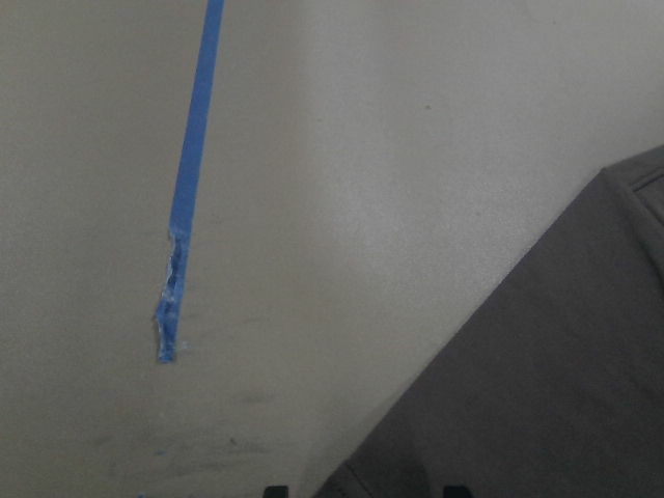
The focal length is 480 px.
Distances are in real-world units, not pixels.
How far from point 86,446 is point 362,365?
0.333 ft

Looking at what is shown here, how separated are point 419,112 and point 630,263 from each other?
0.127m

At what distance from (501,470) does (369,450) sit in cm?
4.8

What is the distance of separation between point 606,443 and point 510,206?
0.357 feet

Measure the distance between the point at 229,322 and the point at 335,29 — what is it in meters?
0.194

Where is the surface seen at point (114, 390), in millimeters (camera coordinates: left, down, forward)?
(79, 51, 176)

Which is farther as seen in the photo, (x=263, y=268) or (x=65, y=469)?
(x=263, y=268)

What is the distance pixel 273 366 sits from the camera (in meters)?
0.185

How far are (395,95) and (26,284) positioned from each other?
7.87 inches

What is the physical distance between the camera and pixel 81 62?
0.260 m

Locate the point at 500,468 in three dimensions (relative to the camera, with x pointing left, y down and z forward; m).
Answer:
(-0.060, 0.077, 0.172)

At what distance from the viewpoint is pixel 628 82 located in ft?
0.945

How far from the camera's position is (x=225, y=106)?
0.252m

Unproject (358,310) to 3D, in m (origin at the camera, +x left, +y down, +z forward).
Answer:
(-0.011, 0.024, 0.199)

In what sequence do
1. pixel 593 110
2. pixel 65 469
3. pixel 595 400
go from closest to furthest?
pixel 65 469, pixel 595 400, pixel 593 110

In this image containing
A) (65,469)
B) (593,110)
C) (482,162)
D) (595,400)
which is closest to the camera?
(65,469)

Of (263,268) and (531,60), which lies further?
(531,60)

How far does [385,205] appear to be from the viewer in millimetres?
227

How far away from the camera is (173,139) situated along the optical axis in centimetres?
23.8

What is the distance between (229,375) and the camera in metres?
0.182

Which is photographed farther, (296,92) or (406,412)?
(296,92)

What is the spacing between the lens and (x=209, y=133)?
24.2 centimetres

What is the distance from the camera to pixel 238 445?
0.170 m
